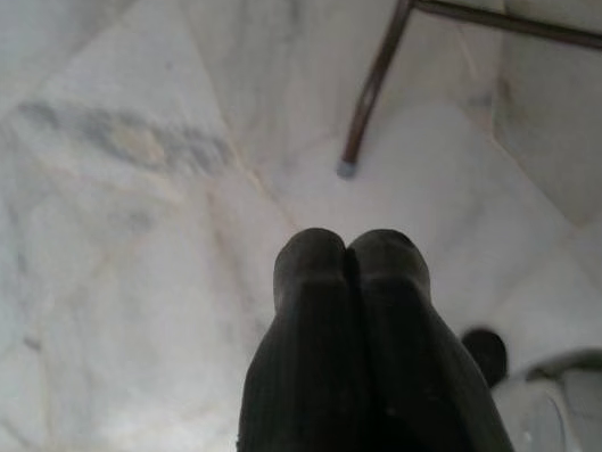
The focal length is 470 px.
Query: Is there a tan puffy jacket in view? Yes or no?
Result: No
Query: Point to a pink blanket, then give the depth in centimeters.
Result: No pink blanket in view, so I can't say.
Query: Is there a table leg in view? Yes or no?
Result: Yes
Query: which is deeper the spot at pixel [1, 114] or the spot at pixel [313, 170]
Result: The spot at pixel [1, 114], it's more distant.
